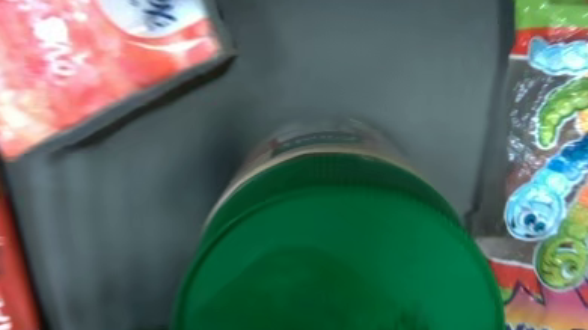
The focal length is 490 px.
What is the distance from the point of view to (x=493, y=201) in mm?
162

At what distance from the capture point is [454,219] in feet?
0.308

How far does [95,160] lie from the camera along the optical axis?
177mm

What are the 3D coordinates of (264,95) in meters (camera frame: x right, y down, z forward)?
(-0.010, -0.023, 0.169)

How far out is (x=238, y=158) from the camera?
0.174m

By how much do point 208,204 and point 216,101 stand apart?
3.7cm

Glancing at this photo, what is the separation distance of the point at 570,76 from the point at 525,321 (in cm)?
8.0

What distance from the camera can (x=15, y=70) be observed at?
14.2 cm

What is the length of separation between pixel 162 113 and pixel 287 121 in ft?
0.142

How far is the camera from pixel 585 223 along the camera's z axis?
0.146 meters

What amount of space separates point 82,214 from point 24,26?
7.1 cm

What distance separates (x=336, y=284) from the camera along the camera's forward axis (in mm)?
90

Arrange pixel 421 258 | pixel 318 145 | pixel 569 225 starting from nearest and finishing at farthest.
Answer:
pixel 421 258, pixel 318 145, pixel 569 225

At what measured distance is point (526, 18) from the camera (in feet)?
0.475

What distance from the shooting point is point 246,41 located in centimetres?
16.5

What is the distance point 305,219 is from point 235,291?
0.064 ft

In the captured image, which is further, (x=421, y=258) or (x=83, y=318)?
(x=83, y=318)

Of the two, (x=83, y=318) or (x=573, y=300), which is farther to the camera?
(x=83, y=318)

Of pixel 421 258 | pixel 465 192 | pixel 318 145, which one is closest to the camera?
pixel 421 258

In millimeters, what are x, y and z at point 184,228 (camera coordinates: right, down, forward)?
(-40, 23, 181)

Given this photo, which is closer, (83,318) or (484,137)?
(484,137)

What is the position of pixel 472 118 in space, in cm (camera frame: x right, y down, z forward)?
(6.1, -1.6, 16.5)

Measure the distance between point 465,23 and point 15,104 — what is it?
0.457 feet
